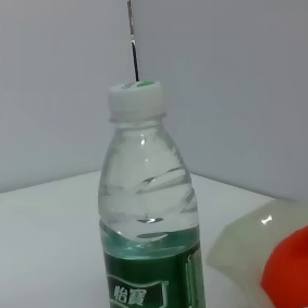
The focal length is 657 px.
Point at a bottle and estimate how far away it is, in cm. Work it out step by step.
Location: (154, 244)
Opposite edges: (101, 236), (198, 227)
Span in pixels = sqrt((198 - 101)^2 + (236 - 227)^2) = 97 px
True span: about 5.8 cm
Distance from the camera = focal length * true span / span in pixels = 657 * 5.8 / 97 = 39.3 cm
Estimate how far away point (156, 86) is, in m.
0.370
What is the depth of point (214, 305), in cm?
49.6
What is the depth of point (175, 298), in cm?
38.7
